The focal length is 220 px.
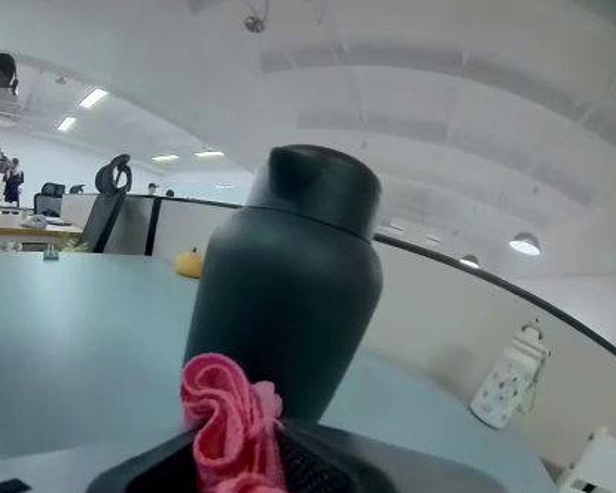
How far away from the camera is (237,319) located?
11.5 centimetres

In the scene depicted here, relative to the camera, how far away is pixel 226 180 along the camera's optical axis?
5.527 m

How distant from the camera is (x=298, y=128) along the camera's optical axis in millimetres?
4632

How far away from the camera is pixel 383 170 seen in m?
5.128

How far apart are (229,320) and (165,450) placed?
7.6cm

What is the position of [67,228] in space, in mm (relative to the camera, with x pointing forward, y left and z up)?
(862, 1345, 204)

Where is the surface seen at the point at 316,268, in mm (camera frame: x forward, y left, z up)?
(115, -4, -11)

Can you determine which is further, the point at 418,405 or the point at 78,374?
the point at 418,405

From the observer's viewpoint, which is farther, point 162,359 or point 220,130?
point 220,130

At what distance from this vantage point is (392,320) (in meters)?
0.495

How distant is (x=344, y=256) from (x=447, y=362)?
19.61 inches

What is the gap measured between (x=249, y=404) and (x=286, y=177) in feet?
0.390

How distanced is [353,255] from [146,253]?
0.978 meters

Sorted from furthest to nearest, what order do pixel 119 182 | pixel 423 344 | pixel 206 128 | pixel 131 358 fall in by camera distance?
pixel 206 128
pixel 119 182
pixel 423 344
pixel 131 358

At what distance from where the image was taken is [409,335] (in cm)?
47.8

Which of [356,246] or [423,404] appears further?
[423,404]

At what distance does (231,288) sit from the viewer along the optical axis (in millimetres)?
120

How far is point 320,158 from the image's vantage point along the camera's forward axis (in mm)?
133

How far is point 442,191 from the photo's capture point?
16.189 ft

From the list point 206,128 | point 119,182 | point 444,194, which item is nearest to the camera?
point 119,182

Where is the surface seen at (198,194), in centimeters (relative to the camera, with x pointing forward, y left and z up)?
(565.3, 283.9, 151.8)

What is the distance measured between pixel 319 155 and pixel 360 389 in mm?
312

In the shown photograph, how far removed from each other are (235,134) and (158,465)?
4147 millimetres
